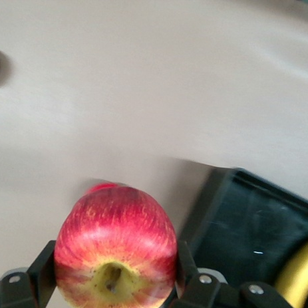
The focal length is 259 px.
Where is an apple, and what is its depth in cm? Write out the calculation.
Location: (116, 251)
Edge pixels: (54, 250), (176, 250)
Size in pixels = 176 - 54 = 122 px
Real size ≈ 6.4 cm
Distance = focal length · real size / size in pixels = 259 · 6.4 / 122 = 13.6 cm
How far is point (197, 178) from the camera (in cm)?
45.6
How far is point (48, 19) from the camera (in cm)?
42.4
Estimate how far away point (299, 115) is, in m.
0.446
